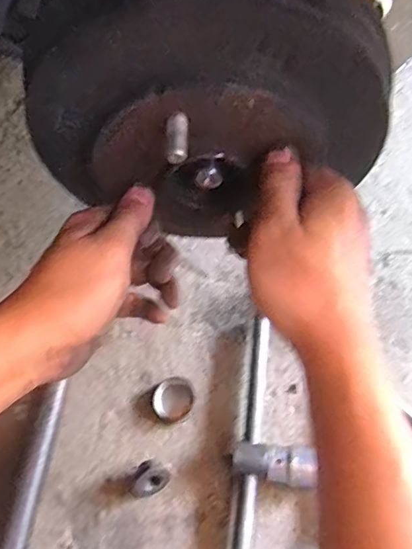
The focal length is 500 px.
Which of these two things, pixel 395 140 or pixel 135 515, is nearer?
pixel 135 515

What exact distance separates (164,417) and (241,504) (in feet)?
0.428

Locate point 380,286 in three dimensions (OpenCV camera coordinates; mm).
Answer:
(234, 16, 659)

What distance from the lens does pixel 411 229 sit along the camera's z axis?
68.8cm

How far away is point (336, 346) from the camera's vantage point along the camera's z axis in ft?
0.786

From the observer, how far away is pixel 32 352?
0.860 feet

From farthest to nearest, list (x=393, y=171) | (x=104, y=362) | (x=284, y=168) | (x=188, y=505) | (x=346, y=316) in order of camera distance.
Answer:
(x=393, y=171) > (x=104, y=362) > (x=188, y=505) > (x=284, y=168) > (x=346, y=316)

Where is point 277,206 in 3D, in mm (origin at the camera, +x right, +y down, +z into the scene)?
(37, -36, 257)

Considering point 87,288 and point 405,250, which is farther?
point 405,250

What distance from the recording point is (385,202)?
712mm

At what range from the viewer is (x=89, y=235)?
0.914 ft

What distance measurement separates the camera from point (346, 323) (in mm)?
245

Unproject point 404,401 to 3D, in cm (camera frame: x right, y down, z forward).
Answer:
(24.0, 15.4, 59.8)

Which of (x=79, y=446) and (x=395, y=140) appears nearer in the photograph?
(x=79, y=446)

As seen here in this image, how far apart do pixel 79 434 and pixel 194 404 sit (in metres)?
0.140

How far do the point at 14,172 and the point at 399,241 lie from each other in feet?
1.885

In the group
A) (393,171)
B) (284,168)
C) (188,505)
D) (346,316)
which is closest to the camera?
(346,316)

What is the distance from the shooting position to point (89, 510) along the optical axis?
1.834ft

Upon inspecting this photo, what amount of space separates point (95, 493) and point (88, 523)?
0.031 meters

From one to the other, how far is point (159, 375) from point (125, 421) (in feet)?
0.219

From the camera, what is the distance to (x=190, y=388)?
612mm

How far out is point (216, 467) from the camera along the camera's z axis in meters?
0.567

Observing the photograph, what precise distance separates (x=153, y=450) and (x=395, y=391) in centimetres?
29.9
